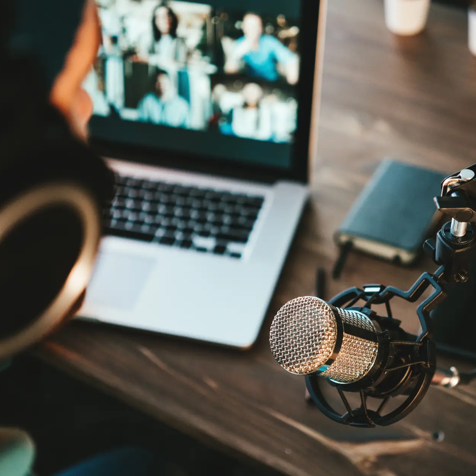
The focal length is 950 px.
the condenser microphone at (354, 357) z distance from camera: 0.623 m
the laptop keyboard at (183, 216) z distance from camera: 1.042 m
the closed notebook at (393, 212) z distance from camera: 1.023 m
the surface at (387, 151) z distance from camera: 1.179 m
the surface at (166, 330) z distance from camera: 0.929 m
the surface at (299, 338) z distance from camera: 0.606 m
